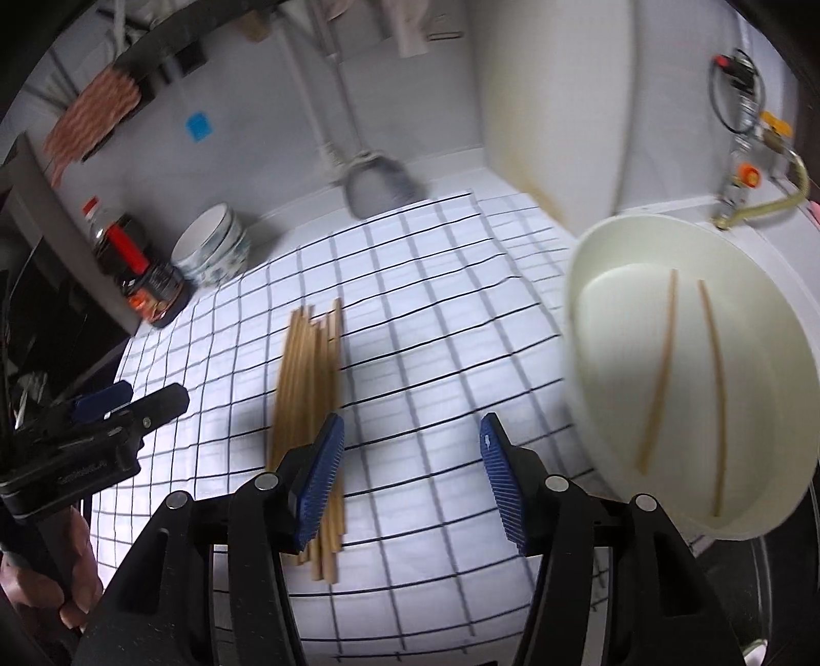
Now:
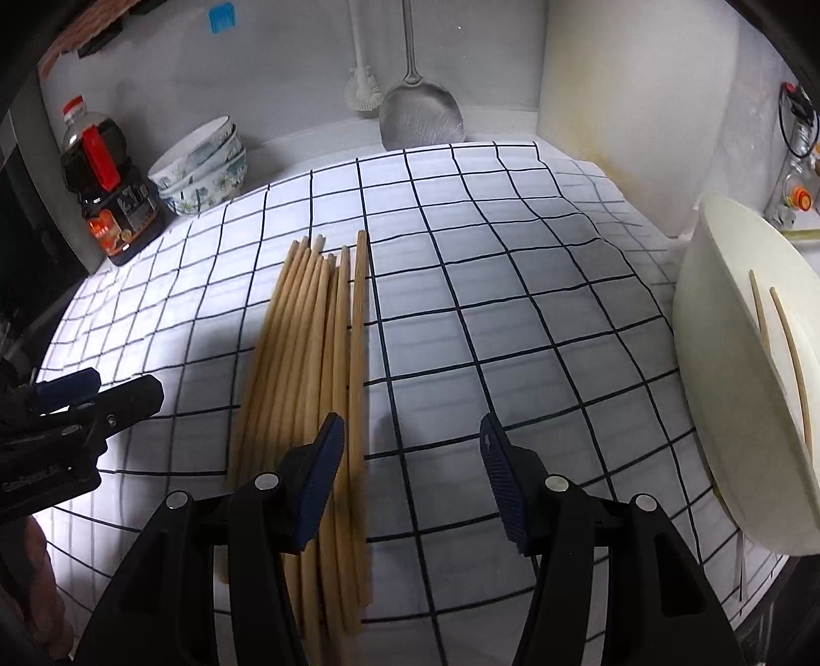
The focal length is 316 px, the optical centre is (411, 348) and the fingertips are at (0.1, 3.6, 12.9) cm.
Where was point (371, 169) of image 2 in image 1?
[342, 241]
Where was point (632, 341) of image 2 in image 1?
[524, 361]
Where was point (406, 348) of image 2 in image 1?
[366, 383]
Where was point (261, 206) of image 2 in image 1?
[266, 281]
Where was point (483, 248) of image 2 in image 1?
[420, 302]
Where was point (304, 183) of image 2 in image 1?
[295, 258]
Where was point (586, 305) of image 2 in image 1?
[490, 337]
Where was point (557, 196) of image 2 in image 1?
[486, 240]
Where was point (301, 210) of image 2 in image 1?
[295, 283]
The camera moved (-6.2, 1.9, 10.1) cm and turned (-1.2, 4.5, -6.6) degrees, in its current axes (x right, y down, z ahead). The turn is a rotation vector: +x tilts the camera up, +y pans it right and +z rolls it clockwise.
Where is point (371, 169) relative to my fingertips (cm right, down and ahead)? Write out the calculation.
Match in image 1: (342, 241)
Lens distortion: too large to triangulate
Depth ≈ 26.8 cm
Right of the camera ≈ -3.9 cm
Down from the camera ≈ -17.2 cm
From the fingertips = (right, down, depth) − fingertips = (-3.9, -17.2, 26.8) − (0.1, 3.6, 12.9) = (-4.0, -20.8, 13.9) cm
Between the fingers? no
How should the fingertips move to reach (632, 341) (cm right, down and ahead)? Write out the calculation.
Match in image 1: (524, 361)
Lens distortion: too large to triangulate
Depth ≈ 16.0 cm
Right of the camera ≈ 13.7 cm
Down from the camera ≈ -0.4 cm
From the fingertips = (right, down, depth) − fingertips = (13.7, -0.4, 16.0) − (0.1, 3.6, 12.9) = (13.6, -4.0, 3.1) cm
Between the fingers? no
